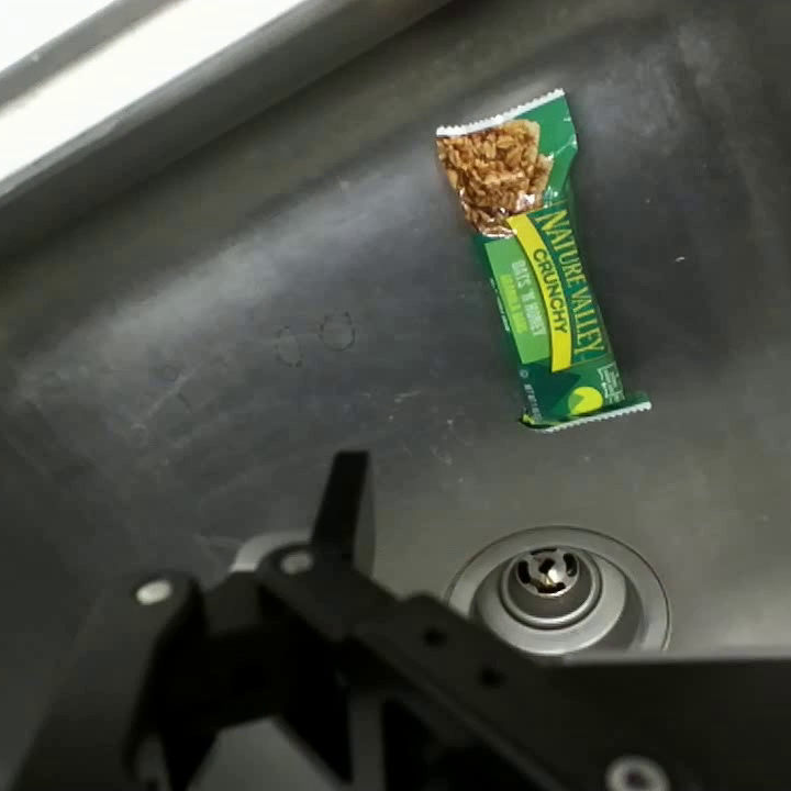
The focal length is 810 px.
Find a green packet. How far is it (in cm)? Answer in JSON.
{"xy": [510, 152], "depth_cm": 31.6}
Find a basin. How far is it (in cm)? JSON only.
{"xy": [51, 410], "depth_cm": 36.3}
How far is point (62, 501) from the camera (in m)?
0.375
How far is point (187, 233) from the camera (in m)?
0.333
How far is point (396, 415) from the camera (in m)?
0.369
